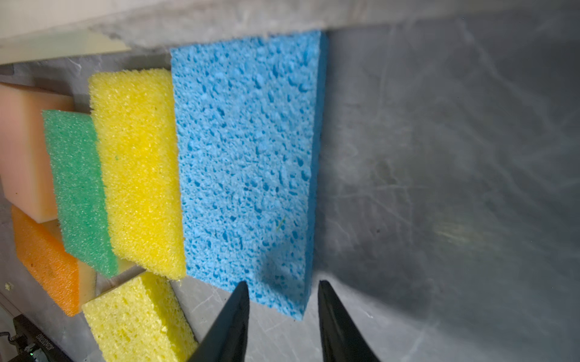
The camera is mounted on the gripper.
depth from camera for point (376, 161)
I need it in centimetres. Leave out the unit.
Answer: 8.8
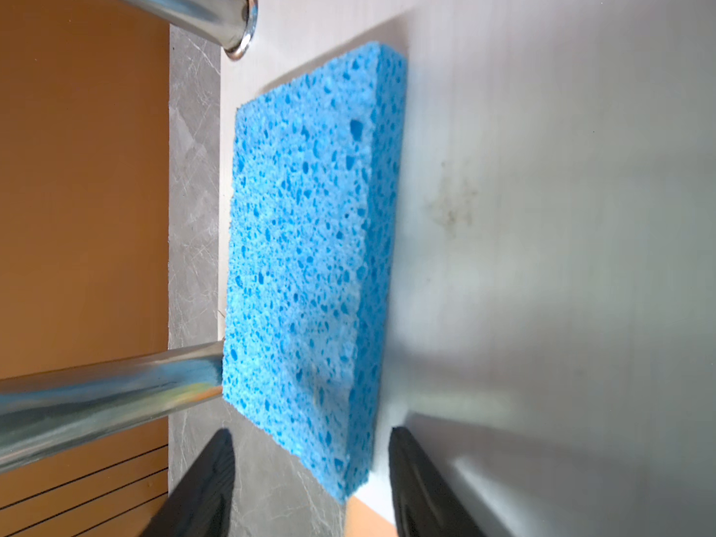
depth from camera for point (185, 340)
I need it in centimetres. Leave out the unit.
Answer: 36.9
